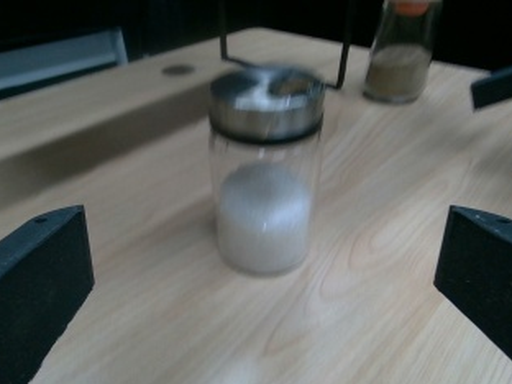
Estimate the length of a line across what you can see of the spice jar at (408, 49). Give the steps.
Physical size ≈ 6.0 cm
Endpoints: (372, 43), (430, 54)
Size in the image = √((430 - 372)² + (54 - 43)²) = 59 px
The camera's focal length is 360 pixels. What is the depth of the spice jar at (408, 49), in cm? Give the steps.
Depth = focal length · physical size / size in the image = 360 · 6.0 / 59 = 36.6 cm
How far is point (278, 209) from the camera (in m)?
0.186
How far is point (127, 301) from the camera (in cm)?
20.1
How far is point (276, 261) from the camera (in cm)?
20.7
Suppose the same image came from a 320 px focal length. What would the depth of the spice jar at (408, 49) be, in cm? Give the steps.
Depth = focal length · physical size / size in the image = 320 · 6.0 / 59 = 32.5 cm
